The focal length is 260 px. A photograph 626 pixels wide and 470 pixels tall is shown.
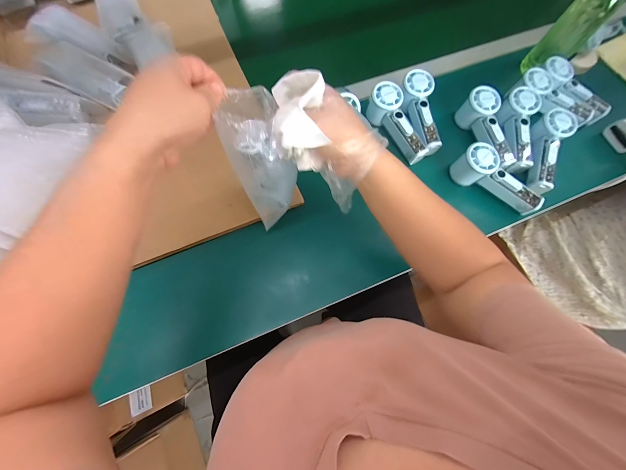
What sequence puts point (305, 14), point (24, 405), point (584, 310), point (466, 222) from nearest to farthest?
point (24, 405), point (466, 222), point (584, 310), point (305, 14)

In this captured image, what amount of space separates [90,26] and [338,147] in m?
0.606

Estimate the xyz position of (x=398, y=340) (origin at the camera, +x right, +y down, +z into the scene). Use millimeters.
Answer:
(81, 100, 253)

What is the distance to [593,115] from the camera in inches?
19.45

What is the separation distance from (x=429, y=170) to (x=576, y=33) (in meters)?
0.322

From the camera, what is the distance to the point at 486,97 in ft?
1.532

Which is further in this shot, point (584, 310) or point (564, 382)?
point (584, 310)

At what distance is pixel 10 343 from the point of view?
17.6 centimetres

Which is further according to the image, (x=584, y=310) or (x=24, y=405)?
(x=584, y=310)

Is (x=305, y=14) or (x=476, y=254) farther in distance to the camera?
(x=305, y=14)

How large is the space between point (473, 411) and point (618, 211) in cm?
78.1

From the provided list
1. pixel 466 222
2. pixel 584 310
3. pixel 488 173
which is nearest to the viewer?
pixel 466 222

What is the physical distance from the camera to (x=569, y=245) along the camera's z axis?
67.4cm

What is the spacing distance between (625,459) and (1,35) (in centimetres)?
107.2

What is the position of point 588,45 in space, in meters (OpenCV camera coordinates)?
(0.557, -0.384, 0.536)

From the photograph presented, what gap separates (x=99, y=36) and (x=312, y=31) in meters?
0.850

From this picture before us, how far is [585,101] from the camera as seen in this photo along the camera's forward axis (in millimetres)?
496

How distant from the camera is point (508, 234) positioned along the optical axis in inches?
29.91

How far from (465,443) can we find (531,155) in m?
0.492

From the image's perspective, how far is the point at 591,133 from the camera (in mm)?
536

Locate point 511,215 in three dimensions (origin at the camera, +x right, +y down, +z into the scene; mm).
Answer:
(368, -37, 491)

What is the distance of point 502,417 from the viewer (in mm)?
177

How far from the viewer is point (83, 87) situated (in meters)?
0.495
